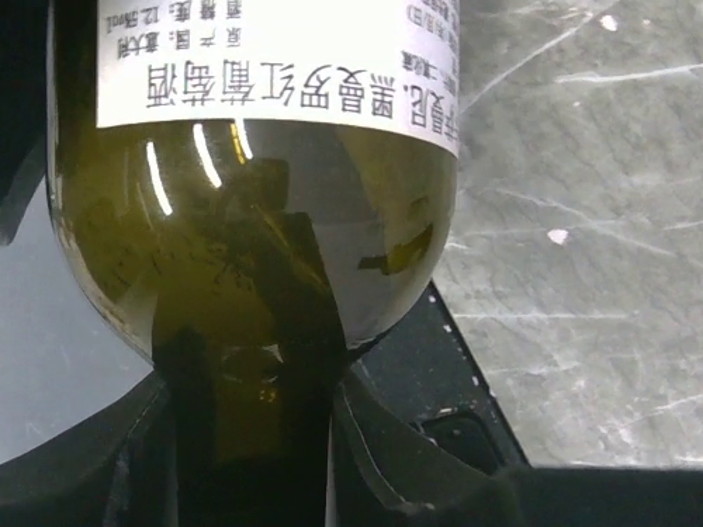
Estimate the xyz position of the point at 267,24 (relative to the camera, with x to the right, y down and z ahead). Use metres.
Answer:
(-0.011, -0.032, 0.081)

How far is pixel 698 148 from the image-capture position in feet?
1.034

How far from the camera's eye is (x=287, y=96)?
3.24 inches

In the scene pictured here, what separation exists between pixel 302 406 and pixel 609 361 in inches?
11.74

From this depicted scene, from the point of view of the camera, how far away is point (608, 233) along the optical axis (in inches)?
13.34

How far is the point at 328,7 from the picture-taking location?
84 millimetres

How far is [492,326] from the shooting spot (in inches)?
14.67

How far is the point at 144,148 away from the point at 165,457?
55mm

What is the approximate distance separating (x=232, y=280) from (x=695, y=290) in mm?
315

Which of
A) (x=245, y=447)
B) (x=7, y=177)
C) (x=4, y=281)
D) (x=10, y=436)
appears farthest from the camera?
(x=10, y=436)

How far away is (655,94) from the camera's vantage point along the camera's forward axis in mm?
312

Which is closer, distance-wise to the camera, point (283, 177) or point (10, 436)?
point (283, 177)

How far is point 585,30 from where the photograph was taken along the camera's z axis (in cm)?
31.0

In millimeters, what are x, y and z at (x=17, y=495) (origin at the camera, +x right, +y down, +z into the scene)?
(-33, 23, 56)

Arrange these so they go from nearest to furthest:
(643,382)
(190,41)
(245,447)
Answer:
(190,41), (245,447), (643,382)

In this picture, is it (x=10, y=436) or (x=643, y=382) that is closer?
(x=643, y=382)

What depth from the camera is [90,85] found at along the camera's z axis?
3.36 inches

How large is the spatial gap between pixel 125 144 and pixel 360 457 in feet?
0.179

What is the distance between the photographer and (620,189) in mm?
330

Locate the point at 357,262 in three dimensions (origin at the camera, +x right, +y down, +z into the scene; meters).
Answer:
(0.001, 0.000, 0.097)

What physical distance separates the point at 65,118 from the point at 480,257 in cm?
29.5

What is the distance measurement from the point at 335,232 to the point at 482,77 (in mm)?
262

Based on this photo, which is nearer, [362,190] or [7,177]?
[362,190]
